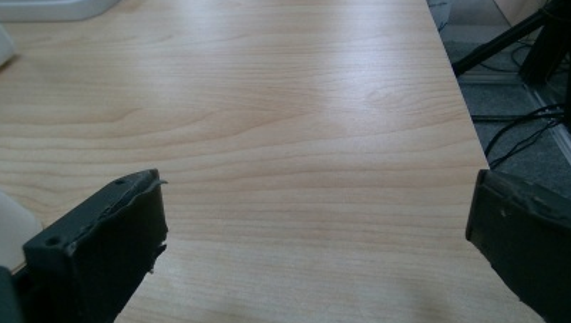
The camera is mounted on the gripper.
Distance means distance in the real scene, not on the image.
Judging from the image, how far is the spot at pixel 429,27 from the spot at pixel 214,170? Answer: I'd say 0.197m.
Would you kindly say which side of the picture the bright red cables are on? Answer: The right, but they're black.
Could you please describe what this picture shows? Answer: Two black gripper fingers are spread apart over a mostly bare, light wood-grain surface, with partly visible pale objects on the left and dark cables above a grey floor on the right.
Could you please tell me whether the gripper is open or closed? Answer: It is open.
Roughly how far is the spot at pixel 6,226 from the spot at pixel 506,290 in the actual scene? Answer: Best guess: 0.188m.
